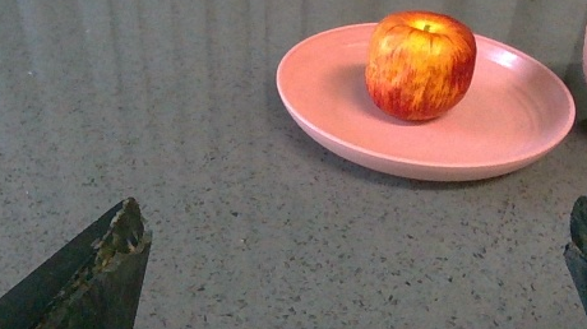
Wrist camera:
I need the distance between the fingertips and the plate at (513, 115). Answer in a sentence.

Right now, the plate at (513, 115) is 11.0 in from the gripper tips.

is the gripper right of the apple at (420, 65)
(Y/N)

N

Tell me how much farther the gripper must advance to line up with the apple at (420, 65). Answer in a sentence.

Ignoring sideways offset, the apple at (420, 65) is ahead of the fingertips along the tool axis by 7.6 in.

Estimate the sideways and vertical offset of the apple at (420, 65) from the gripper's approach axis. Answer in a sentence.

The in-plane displacement from the gripper axis to the apple at (420, 65) amounts to 2.4 in to the right and 2.6 in down.

